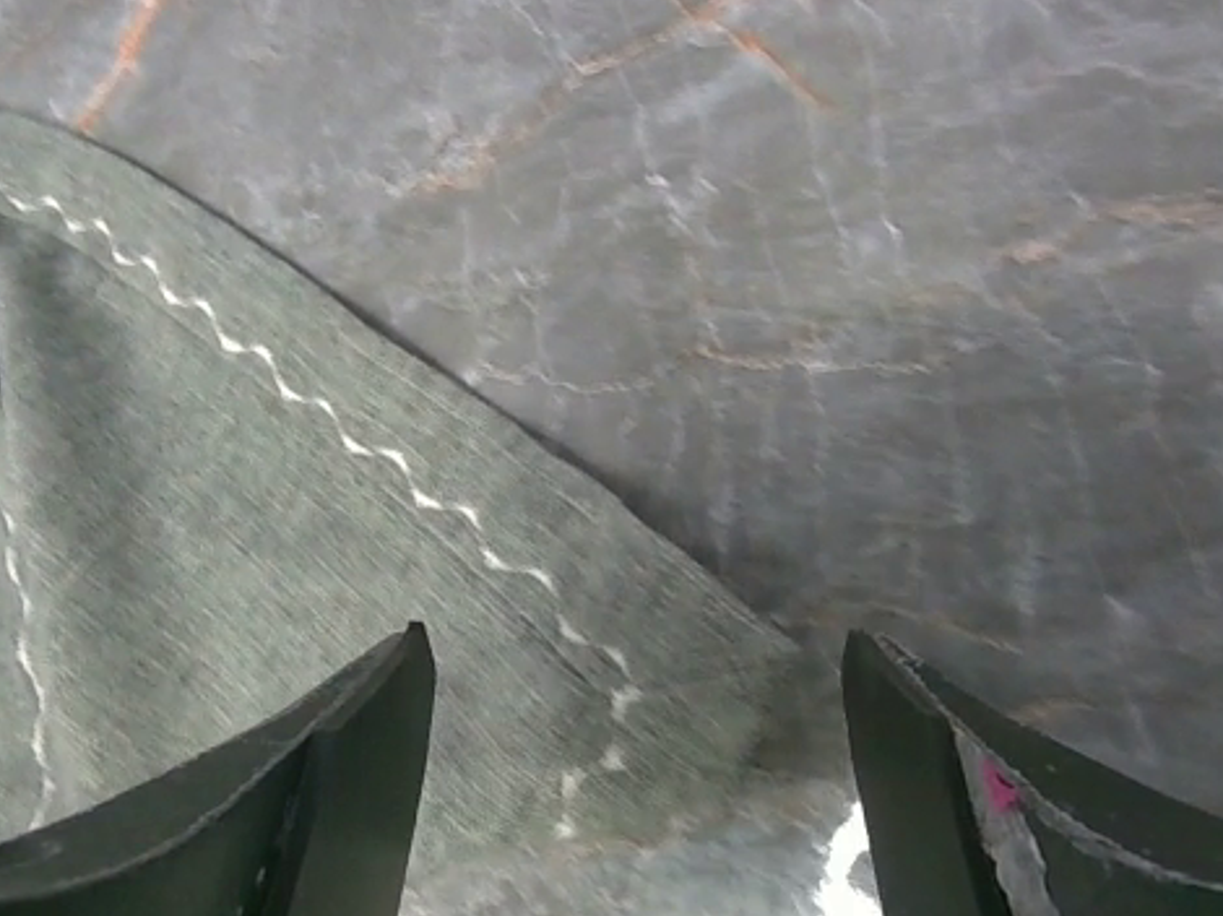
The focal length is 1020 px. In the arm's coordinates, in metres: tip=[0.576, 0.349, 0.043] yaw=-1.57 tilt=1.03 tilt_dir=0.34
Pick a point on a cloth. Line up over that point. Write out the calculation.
Cloth: at (144, 485)
Spot straight below the gripper: (692, 648)
Error right in the image: about -0.141 m
Error up in the image: about 0.034 m
Image right, in the arm's axes = (cos(yaw), sin(yaw)) = (cos(-1.57), sin(-1.57)) = (0.001, -1.000)
Image up, in the arm's axes = (-sin(yaw), cos(yaw)) = (1.000, 0.001)
Move = error right * image right + error up * image up = -0.141 * (0.001, -1.000) + 0.034 * (1.000, 0.001) = (0.034, 0.141) m
New position = tip + move = (0.576, 0.349) + (0.034, 0.141) = (0.610, 0.490) m
Length of the move = sqrt(0.034^2 + 0.141^2) = 0.145 m
Lined up before the move (within 0.02 m)? 0.145 >= 0.02, so no
